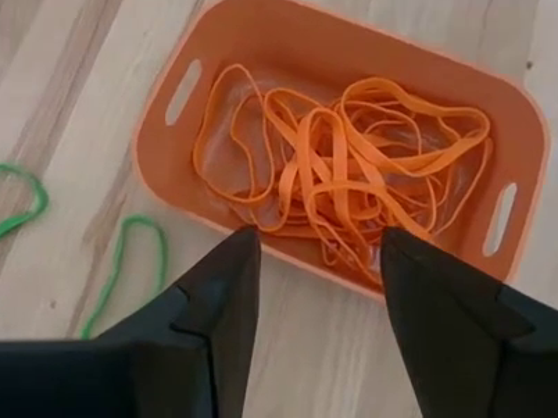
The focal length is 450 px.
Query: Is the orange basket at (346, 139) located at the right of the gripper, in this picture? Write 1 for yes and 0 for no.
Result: 1
